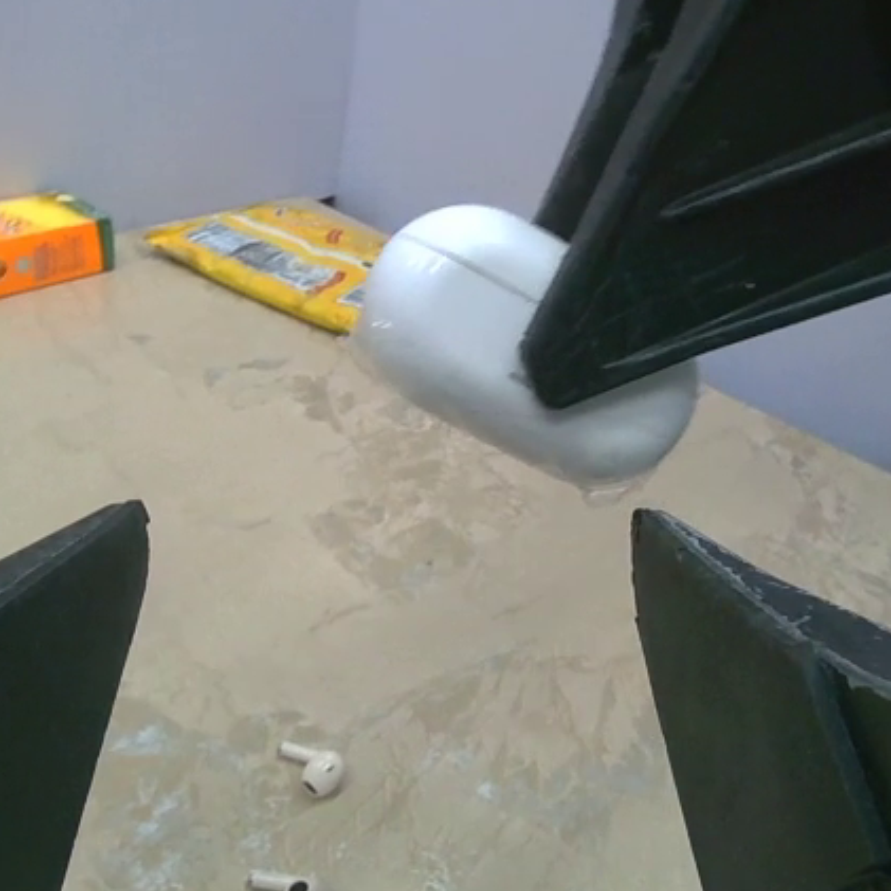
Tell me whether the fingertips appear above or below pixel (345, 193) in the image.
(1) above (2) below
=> 2
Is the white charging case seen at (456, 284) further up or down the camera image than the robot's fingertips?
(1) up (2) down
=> 1
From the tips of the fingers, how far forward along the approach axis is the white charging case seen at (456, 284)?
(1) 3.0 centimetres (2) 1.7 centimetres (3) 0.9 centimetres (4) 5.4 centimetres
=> 1
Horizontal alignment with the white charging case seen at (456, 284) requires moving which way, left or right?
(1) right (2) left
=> 1
